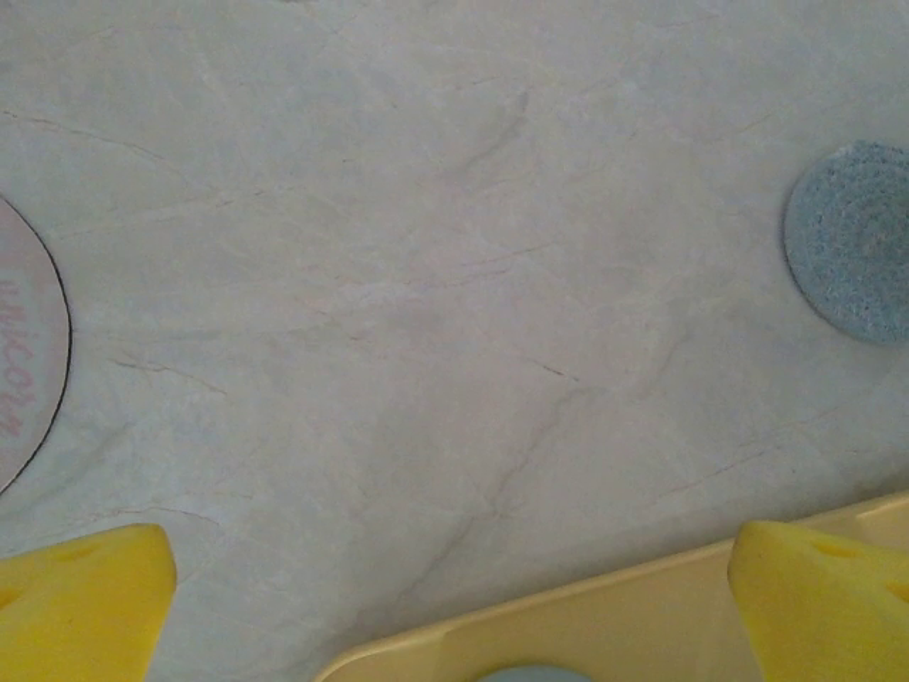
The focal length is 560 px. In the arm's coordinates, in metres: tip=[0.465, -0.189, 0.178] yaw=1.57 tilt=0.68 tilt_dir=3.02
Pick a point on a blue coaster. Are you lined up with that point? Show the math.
Blue coaster: pixel (847, 212)
Going straight down, the gripper lands at: (415, 502)
Offset right in the image ~ 0.215 m
Offset up in the image ~ 0.136 m
Image right, in the arm's axes = (cos(yaw), sin(yaw)) = (cos(1.57), sin(1.57)) = (0.001, 1.000)
Image up, in the arm's axes = (-sin(yaw), cos(yaw)) = (-1.000, 0.001)
Move = offset right * image right + offset up * image up = 0.215 * (0.001, 1.000) + 0.136 * (-1.000, 0.001) = (-0.136, 0.215) m
Goal = tip + move = (0.465, -0.189) + (-0.136, 0.215) = (0.329, 0.026) m
Length of the move = sqrt((-0.136)**2 + 0.215**2) = 0.254 m
Lined up (within 0.02 m)? 0.254 >= 0.02, so no
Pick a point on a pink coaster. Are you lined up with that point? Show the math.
Pink coaster: pixel (33, 304)
Going straight down, the gripper lands at: (415, 502)
Offset right in the image ~ -0.168 m
Offset up in the image ~ 0.086 m
Image right, in the arm's axes = (cos(yaw), sin(yaw)) = (cos(1.57), sin(1.57)) = (0.001, 1.000)
Image up, in the arm's axes = (-sin(yaw), cos(yaw)) = (-1.000, 0.001)
Move = offset right * image right + offset up * image up = -0.168 * (0.001, 1.000) + 0.086 * (-1.000, 0.001) = (-0.086, -0.168) m
Goal = tip + move = (0.465, -0.189) + (-0.086, -0.168) = (0.379, -0.357) m
Length of the move = sqrt((-0.086)**2 + (-0.168)**2) = 0.189 m
Lined up (within 0.02 m)? 0.189 >= 0.02, so no
